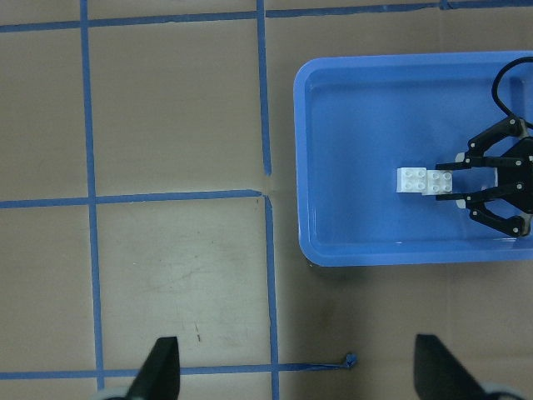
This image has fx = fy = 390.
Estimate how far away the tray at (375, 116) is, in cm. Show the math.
Physical size ≈ 26.3 cm
Opposite edges: (411, 55), (418, 262)
Apparent size = sqrt((418 - 411)^2 + (262 - 55)^2) = 207 px
Depth = focal length * physical size / apparent size = 390 * 26.3 / 207 = 49.6 cm
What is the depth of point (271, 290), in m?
0.53
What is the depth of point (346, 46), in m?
0.52
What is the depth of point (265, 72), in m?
0.52
